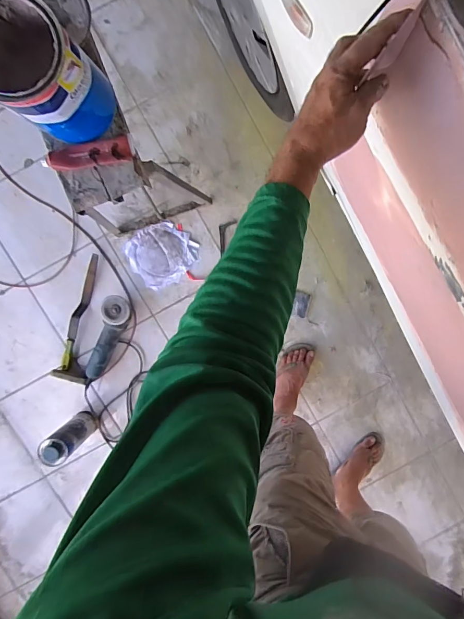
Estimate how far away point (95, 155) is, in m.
0.76
